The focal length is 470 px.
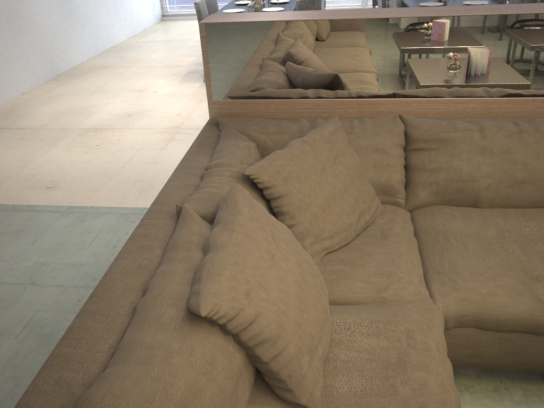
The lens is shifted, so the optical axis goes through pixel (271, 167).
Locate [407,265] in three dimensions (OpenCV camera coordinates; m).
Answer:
(0.41, 0.30, 1.42)

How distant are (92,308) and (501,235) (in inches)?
49.0

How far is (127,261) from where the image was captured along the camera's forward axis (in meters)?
1.13

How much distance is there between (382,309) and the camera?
1.28 metres

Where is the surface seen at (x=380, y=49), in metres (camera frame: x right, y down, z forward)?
(0.42, -0.46, 1.83)

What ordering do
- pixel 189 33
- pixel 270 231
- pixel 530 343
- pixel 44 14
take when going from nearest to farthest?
pixel 270 231 < pixel 530 343 < pixel 44 14 < pixel 189 33

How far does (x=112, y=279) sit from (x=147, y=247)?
0.43ft

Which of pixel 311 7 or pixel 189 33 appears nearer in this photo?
pixel 311 7

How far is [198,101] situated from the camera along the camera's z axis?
417cm

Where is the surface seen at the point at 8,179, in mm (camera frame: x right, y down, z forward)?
(-1668, 78, 2971)

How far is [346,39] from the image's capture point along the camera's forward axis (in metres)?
1.82

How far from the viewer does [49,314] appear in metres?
1.87

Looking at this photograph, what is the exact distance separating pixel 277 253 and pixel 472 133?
36.8 inches

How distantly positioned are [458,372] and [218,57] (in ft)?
4.74

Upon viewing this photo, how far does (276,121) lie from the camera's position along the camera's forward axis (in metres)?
1.82

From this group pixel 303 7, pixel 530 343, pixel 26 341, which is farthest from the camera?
pixel 303 7

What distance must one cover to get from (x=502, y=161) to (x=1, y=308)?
6.59 ft

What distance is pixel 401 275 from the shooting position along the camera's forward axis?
4.51ft

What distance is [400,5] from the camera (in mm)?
4205

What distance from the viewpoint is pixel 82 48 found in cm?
577

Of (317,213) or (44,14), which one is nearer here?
(317,213)

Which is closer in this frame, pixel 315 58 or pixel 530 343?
pixel 530 343

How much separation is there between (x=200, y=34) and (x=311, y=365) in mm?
1345
